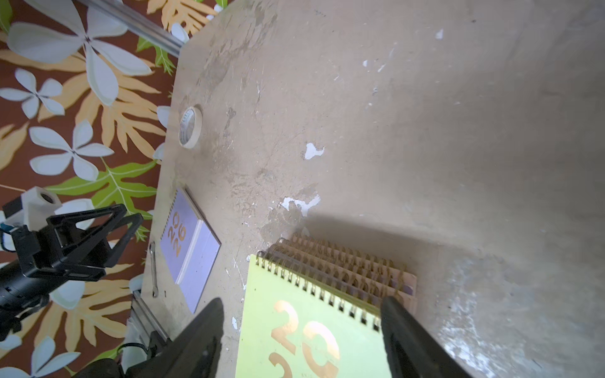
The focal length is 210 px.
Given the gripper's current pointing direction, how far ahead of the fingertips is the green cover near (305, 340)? 3.7 cm
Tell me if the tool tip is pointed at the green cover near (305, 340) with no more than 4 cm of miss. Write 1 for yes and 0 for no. 0
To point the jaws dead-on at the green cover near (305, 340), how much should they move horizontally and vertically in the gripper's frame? 0.3 cm to the right, 8.7 cm down
